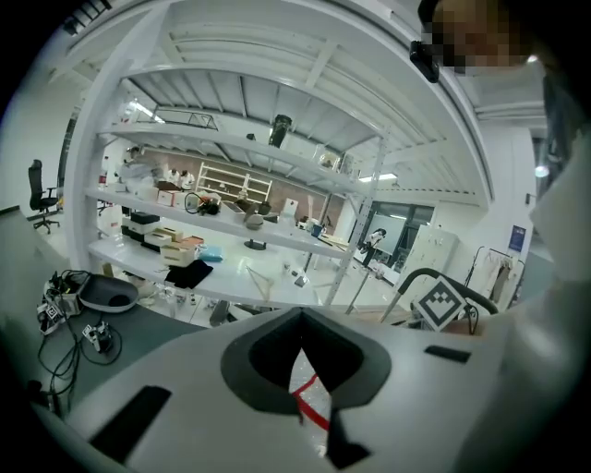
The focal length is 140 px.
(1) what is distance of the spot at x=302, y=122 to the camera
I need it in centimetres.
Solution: 90.4 cm.
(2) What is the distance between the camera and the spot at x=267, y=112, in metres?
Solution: Somewhere near 0.856 m.
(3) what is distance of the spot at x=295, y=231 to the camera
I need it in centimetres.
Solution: Around 103.1 cm.
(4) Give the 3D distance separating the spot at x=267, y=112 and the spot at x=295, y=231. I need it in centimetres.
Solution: It comes to 97.8 cm.
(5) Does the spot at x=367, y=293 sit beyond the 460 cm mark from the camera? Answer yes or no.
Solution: No.
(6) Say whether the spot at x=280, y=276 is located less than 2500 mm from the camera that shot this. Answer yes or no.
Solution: Yes.
